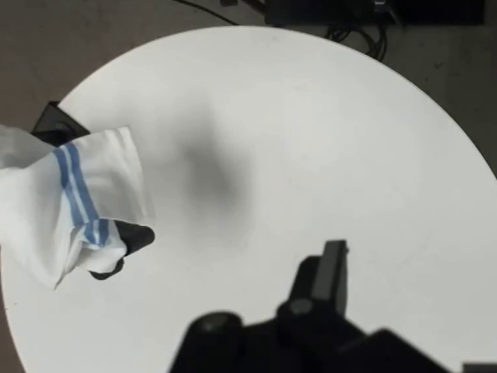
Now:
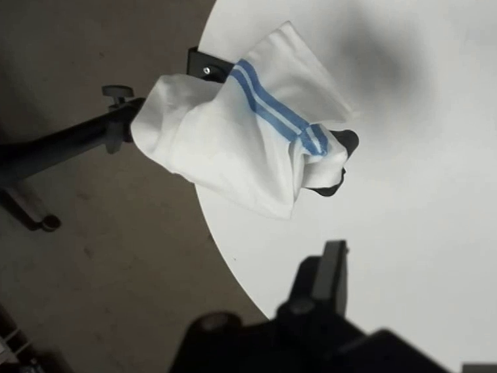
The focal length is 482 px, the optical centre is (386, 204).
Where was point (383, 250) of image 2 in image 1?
[167, 335]
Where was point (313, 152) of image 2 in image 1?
[91, 241]
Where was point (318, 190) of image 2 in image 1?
[91, 273]
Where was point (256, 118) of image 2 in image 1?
[62, 194]
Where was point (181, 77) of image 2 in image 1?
[16, 132]
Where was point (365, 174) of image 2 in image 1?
[172, 262]
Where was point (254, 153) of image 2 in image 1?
[43, 224]
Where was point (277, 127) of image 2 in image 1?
[72, 210]
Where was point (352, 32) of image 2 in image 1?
[198, 141]
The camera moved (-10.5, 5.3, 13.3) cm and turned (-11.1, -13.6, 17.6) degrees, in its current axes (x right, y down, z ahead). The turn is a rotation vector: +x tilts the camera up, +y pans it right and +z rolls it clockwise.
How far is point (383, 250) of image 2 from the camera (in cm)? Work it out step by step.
In image 1: (167, 335)
Lens distortion: small
Without the rotation = (167, 335) rotated by (11.1, 13.6, -17.6) degrees = (328, 271)
Shift in x = 328 - 383 = -55 px
Pixels from centre = 328 - 386 = -58 px
Depth = (focal length · move right - pixels from centre · move ahead) / shift = (482 · (-10.5) - (-58) · 13.3) / (-55) = (-5061 - (-771.4)) / (-55) = -4289.6 / (-55) = 78.0 cm
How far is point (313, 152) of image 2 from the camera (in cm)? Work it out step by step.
In image 1: (91, 241)
Lens distortion: small
Without the rotation = (91, 241) rotated by (11.1, 13.6, -17.6) degrees = (240, 211)
Shift in x = 240 - 313 = -73 px
Pixels from centre = 240 - 386 = -146 px
Depth = (focal length · move right - pixels from centre · move ahead) / shift = (482 · (-10.5) - (-146) · 13.3) / (-73) = (-5061 - (-1941.8)) / (-73) = -3119.2 / (-73) = 42.7 cm
